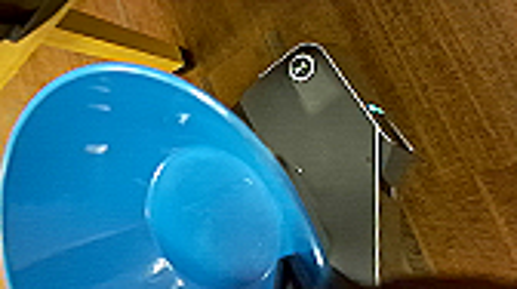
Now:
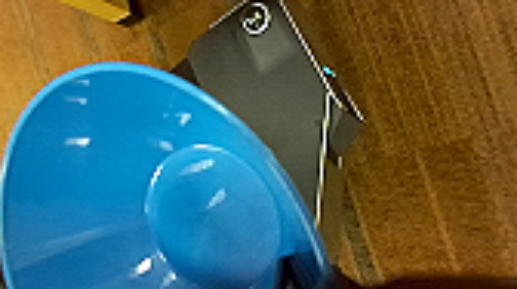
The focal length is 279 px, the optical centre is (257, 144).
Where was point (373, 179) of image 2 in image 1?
[431, 205]
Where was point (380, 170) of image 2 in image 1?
[437, 195]
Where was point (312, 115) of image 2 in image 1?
[363, 152]
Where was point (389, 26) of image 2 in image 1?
[431, 53]
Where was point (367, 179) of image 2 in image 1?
[424, 205]
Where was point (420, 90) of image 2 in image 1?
[472, 114]
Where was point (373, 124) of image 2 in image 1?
[425, 149]
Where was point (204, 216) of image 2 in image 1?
hidden
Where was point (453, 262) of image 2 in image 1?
out of view
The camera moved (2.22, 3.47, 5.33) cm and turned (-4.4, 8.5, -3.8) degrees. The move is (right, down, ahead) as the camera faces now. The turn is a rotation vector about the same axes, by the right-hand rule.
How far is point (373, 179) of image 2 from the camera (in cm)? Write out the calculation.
Match in image 1: (431, 205)
Lens distortion: small
Corrected for the turn = (431, 205) rotated by (4.4, -8.5, 3.8) degrees = (373, 188)
Disparity in y = 188 − 179 = 9 px, too small to triangulate
Depth by eye ≈ 76.1 cm
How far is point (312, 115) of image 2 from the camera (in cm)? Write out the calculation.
Match in image 1: (363, 152)
Lens distortion: small
Corrected for the turn = (363, 152) rotated by (4.4, -8.5, 3.8) degrees = (318, 136)
Disparity in y = 136 − 115 = 21 px
Pixels from centre = 136 − 144 = -8 px
Depth = (focal length × move down − pixels from centre × move ahead) / disparity = (279 × 3.47 − (-8) × 5.33) / 21 = (968.13 − (-42.64)) / 21 = 1010.77 / 21 = 48.1 cm
